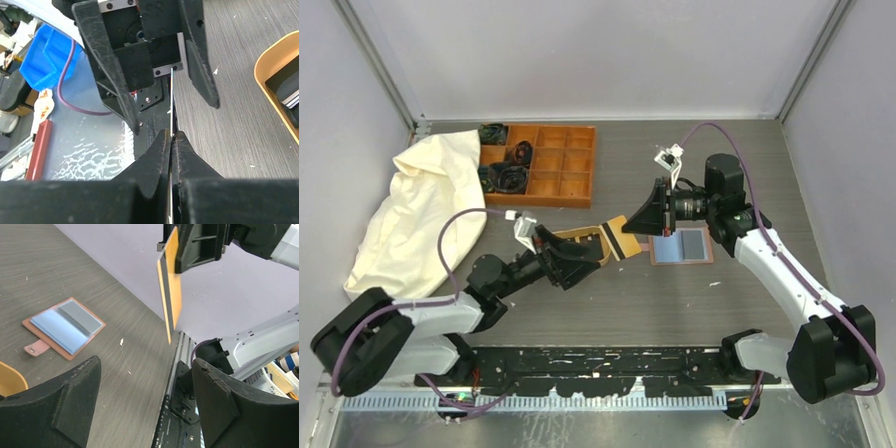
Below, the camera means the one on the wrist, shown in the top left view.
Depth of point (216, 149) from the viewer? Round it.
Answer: 42 centimetres.
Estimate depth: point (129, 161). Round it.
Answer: Somewhere near 55 centimetres.
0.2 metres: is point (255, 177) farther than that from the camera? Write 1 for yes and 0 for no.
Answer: 1
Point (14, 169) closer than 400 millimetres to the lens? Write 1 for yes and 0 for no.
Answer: 0
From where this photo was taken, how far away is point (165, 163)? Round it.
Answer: It's 10 centimetres away.
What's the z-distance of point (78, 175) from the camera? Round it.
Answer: 66 centimetres or so.
